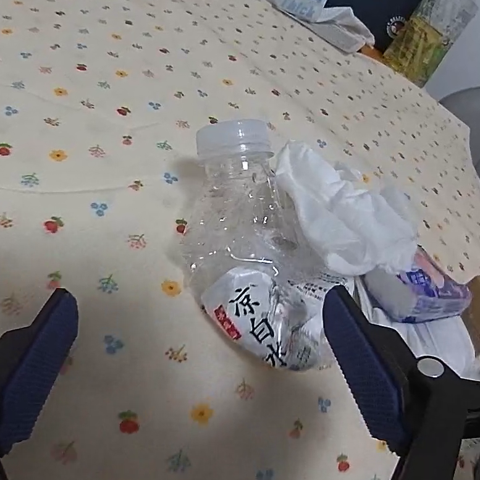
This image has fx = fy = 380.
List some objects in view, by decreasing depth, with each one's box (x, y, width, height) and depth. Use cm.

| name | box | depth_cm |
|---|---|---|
| crumpled white tissue | [299, 7, 76, 47] | 53.1 |
| crushed plastic bottle | [182, 119, 161, 252] | 13.0 |

